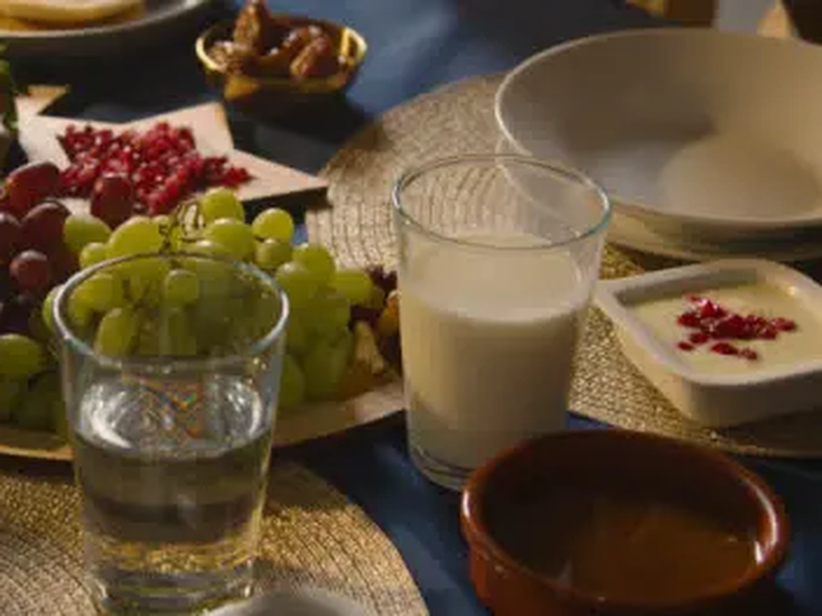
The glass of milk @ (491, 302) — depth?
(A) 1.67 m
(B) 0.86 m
(B)
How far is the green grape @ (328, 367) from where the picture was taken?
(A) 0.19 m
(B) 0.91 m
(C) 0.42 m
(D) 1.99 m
(B)
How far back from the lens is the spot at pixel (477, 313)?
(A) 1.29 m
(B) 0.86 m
(B)
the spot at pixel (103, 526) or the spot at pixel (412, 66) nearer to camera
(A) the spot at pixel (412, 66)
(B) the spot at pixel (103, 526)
(B)
